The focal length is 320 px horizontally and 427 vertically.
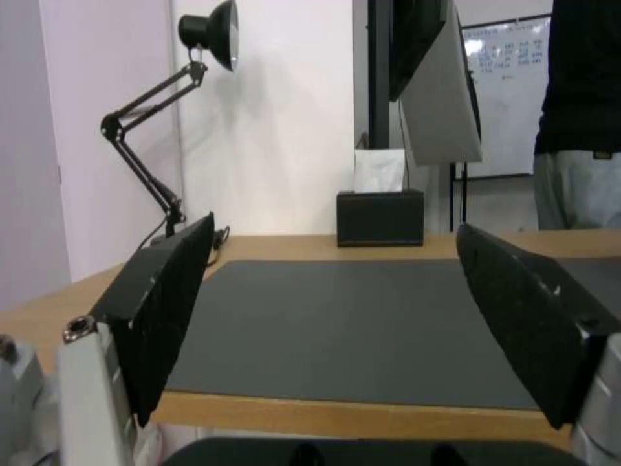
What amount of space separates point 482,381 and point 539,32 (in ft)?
10.24

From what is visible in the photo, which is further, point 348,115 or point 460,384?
point 348,115

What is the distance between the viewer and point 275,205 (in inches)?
37.25

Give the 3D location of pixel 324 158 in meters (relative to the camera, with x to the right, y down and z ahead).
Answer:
(0.041, -0.169, 0.906)

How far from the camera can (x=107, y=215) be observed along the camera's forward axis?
100.4 centimetres

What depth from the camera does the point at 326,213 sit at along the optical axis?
3.026ft

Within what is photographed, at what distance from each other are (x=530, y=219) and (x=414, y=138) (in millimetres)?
1550

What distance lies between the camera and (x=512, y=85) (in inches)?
102.90

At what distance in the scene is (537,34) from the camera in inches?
99.50

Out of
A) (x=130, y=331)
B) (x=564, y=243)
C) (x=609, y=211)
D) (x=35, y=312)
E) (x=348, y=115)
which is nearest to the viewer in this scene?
(x=130, y=331)

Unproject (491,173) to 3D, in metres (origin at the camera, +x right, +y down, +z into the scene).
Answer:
(1.621, -0.421, 2.783)

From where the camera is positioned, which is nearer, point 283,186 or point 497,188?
point 283,186

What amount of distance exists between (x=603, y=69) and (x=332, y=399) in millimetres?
1389

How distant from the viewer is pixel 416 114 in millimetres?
2032

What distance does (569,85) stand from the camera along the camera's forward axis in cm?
116.8

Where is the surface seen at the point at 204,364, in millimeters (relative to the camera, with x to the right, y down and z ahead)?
(-110, 100, 327)

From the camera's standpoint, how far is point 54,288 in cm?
98.0

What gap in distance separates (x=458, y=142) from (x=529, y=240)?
1280mm

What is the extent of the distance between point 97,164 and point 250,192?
0.50 m

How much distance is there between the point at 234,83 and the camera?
3.036 ft

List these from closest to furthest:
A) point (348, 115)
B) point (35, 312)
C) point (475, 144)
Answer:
point (35, 312) < point (348, 115) < point (475, 144)

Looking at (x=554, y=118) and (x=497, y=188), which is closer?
(x=554, y=118)

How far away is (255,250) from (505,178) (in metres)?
2.89
